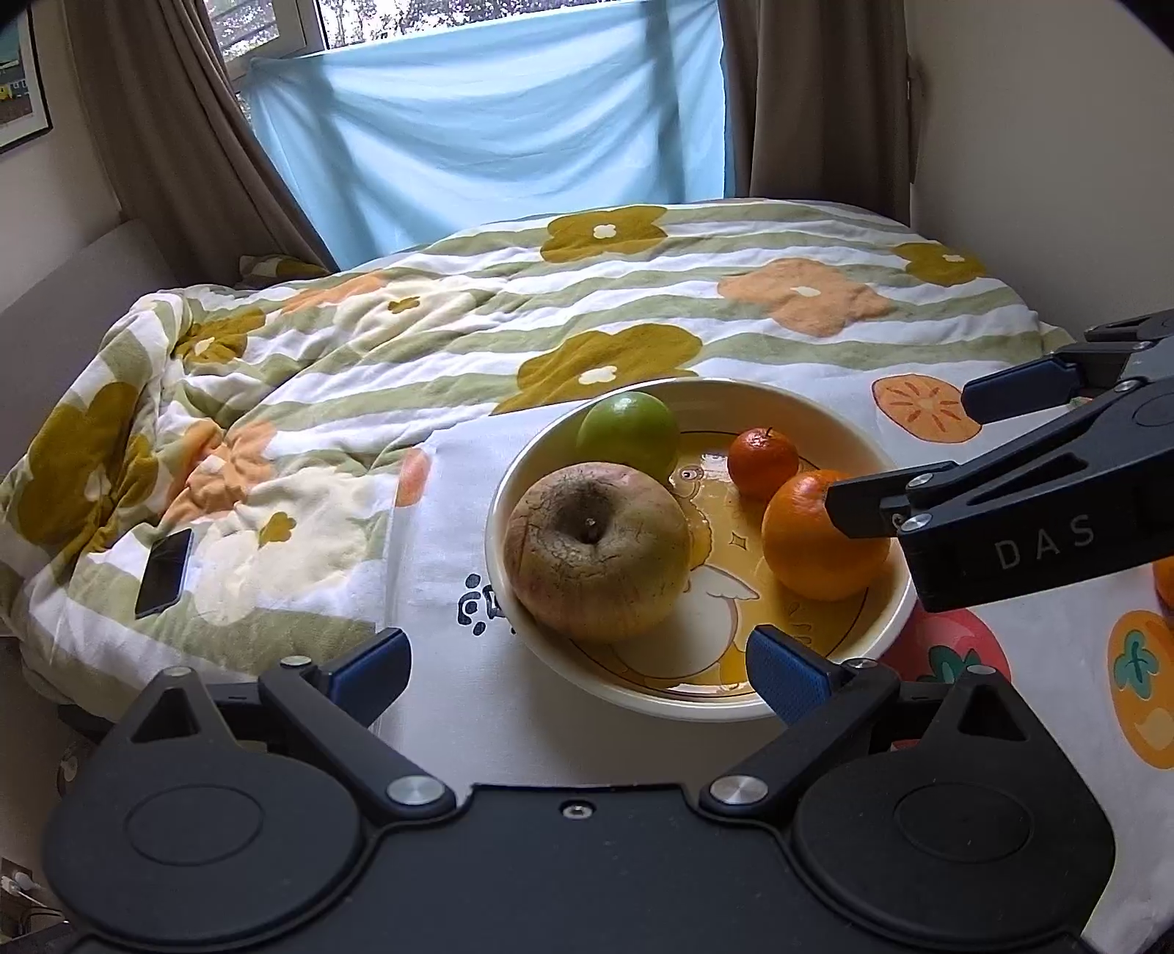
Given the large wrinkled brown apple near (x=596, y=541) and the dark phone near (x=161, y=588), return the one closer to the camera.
The large wrinkled brown apple.
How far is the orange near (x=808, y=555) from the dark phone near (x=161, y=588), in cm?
69.3 centimetres.
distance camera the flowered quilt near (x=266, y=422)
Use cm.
76.3 centimetres.
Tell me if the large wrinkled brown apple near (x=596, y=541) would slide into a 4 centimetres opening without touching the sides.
No.
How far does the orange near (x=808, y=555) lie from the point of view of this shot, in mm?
203 millimetres.
